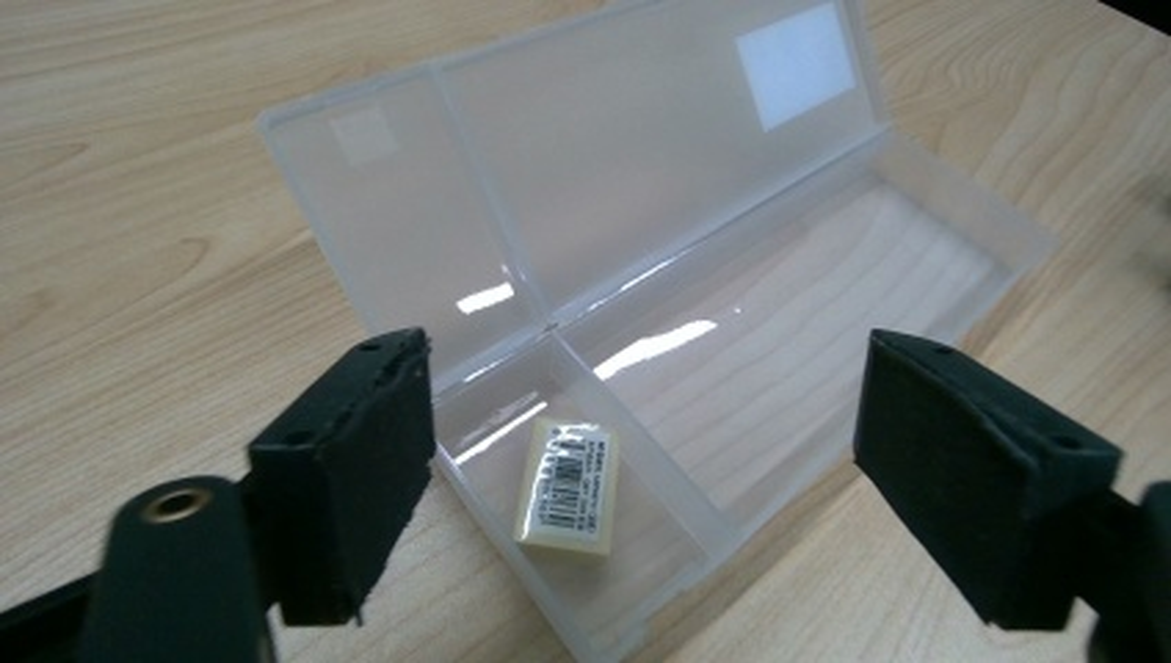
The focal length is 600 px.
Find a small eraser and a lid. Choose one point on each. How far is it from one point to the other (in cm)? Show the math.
Small eraser: pixel (564, 490), depth ≈ 14.7 cm
Lid: pixel (595, 153), depth ≈ 16.7 cm
Offset in the image plane ≈ 8.9 cm
Depth offset = 16.7 - 14.7 = 2.0 cm
Straight-line distance = √(offset in the image plane² + depth offset²) = √(8.9² + 2.0²) = 9.1 cm
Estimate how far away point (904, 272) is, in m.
0.22
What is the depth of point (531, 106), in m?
0.15
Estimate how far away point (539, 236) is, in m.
0.16
